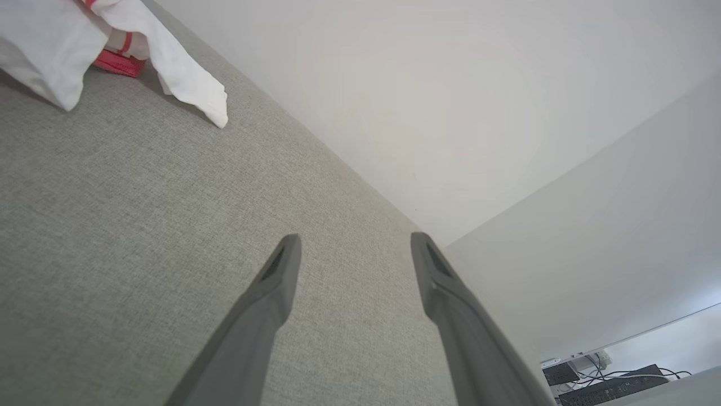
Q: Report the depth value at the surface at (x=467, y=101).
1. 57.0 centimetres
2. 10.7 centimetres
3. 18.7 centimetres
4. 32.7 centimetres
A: 1. 57.0 centimetres
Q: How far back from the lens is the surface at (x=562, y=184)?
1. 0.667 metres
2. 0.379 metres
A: 1. 0.667 metres
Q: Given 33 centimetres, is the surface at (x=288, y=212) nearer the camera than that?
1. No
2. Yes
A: 2. Yes
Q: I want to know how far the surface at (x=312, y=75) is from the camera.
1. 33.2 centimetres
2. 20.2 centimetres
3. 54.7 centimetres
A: 3. 54.7 centimetres
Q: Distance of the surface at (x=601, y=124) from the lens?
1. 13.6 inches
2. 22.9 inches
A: 2. 22.9 inches
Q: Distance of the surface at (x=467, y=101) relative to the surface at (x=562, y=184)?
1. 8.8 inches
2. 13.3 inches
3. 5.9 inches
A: 2. 13.3 inches
